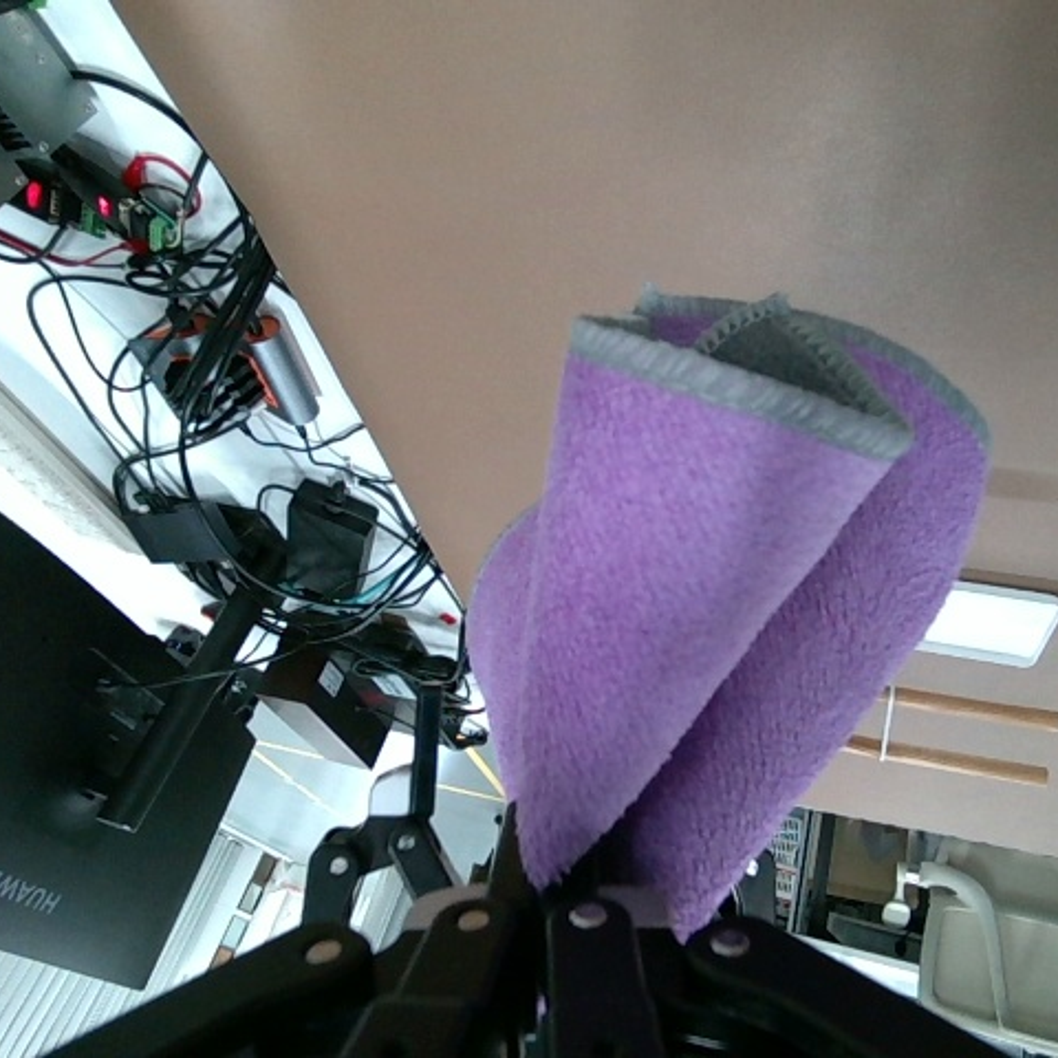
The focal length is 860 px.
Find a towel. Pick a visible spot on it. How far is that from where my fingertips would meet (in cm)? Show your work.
Where the fingertips would meet: pixel (555, 843), depth ≈ 16.4 cm
Towel: pixel (657, 607), depth ≈ 12.3 cm
Ahead = object depth - fingertip depth = 12.3 - 16.4 = -4.1 cm
Right of the fingertips ≈ 1.7 cm
Down from the fingertips ≈ -4.9 cm
Straight-line distance = sqrt(ahead^2 + right^2 + down^2) = sqrt((-4.1)^2 + 1.7^2 + (-4.9)^2) = 6.6 cm
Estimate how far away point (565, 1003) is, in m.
0.092
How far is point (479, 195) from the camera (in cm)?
48.9
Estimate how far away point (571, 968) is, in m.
0.102
